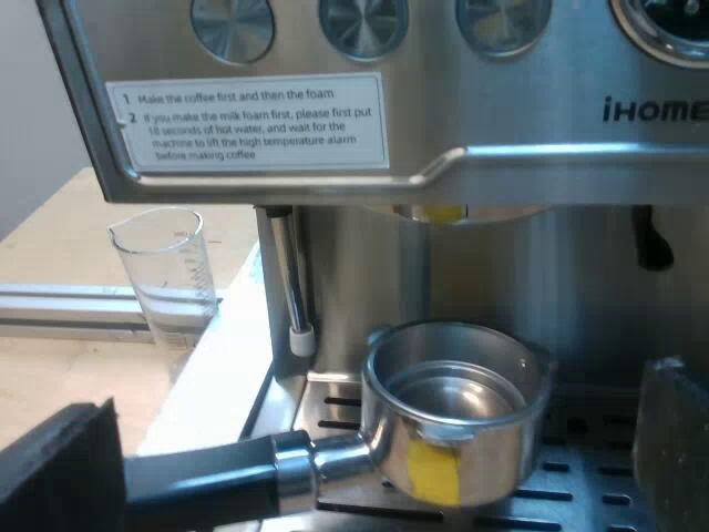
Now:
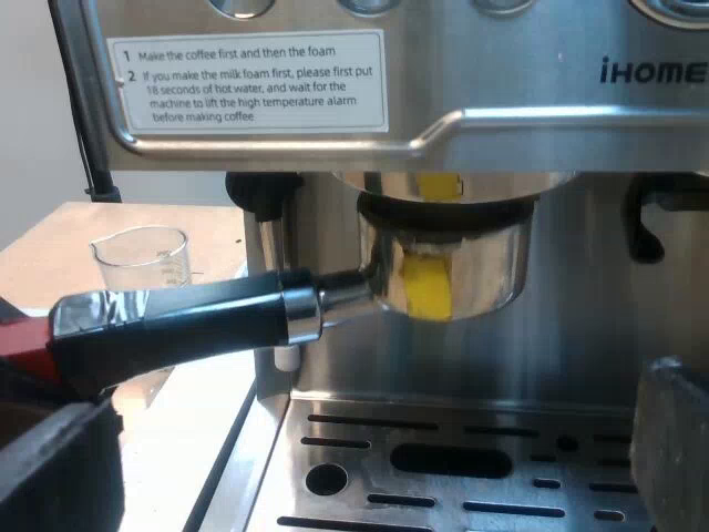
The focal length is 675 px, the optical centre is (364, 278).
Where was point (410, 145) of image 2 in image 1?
[410, 181]
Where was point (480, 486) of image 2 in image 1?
hidden
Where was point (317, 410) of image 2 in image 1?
[334, 392]
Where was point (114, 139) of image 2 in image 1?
[120, 175]
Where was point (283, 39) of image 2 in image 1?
[280, 82]
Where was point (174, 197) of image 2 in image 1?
hidden
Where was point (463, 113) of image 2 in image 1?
[465, 151]
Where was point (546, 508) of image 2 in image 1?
[555, 492]
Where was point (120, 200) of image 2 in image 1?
hidden
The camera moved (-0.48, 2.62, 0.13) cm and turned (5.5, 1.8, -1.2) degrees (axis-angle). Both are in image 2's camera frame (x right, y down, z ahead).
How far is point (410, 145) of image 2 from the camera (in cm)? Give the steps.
Match in image 1: (410, 181)
Lens distortion: small
With the camera's turn undone = (410, 181) rotated by (-5.5, -1.8, 1.2) degrees = (390, 247)
Parallax in y = 247 − 145 = 102 px
Pixels from centre = 247 − 278 = -31 px
Depth = (focal length × move down − pixels from centre × move ahead) ÷ parallax = (675 × 2.62 − (-31) × 0.13) ÷ 102 = (1768.5 − (-4.03)) ÷ 102 = 1772.53 ÷ 102 = 17.4 cm
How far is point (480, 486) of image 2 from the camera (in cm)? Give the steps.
Match in image 1: hidden, so can't triangulate
Depth by eye ≈ 30.3 cm
